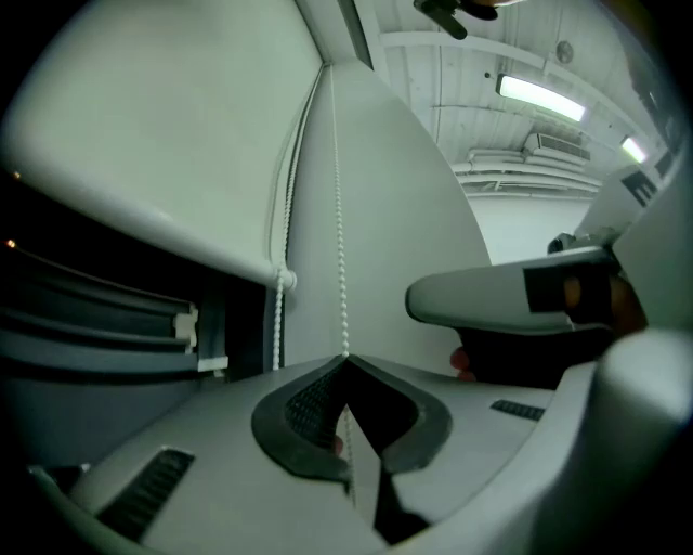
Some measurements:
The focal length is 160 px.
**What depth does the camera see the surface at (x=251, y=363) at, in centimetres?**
15.0 centimetres

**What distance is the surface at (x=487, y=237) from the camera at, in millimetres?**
1547 millimetres

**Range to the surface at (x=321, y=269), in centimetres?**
20.6 centimetres

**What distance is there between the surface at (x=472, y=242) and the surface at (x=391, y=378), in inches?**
6.6 inches

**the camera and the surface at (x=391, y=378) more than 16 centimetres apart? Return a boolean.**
false

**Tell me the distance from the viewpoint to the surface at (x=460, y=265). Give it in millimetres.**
154 millimetres

